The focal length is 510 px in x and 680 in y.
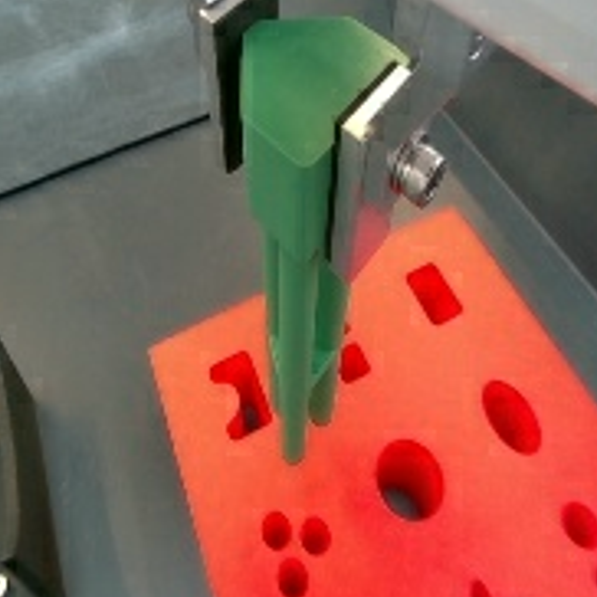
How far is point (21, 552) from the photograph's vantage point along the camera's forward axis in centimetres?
24.0

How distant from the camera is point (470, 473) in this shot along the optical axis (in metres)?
0.281

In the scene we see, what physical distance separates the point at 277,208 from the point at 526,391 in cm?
23.3

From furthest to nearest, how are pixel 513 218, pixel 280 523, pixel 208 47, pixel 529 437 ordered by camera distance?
pixel 513 218 → pixel 529 437 → pixel 280 523 → pixel 208 47

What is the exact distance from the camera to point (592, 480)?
281mm

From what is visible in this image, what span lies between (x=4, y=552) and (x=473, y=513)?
0.763ft

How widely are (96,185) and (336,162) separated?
0.389m

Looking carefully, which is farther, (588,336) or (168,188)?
(168,188)

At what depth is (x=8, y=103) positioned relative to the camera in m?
0.442

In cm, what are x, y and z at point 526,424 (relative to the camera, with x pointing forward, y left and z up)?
(30.6, -13.3, -5.5)

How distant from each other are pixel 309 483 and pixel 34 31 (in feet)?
1.293

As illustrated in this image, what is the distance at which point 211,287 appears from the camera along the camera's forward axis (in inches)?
15.80

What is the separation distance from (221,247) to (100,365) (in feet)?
0.393

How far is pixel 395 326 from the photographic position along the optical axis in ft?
1.070

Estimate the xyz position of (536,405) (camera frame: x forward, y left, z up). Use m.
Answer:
(0.302, -0.137, -0.046)

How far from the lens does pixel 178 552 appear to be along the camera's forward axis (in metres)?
0.304

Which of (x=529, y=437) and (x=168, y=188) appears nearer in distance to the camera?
(x=529, y=437)

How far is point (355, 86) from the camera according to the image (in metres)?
0.123

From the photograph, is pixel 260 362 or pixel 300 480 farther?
pixel 260 362

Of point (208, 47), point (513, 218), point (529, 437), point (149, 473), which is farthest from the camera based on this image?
point (513, 218)

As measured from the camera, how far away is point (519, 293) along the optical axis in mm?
405

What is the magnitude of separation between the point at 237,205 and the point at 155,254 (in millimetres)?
78

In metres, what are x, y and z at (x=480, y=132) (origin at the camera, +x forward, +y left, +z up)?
(0.479, -0.167, 0.114)
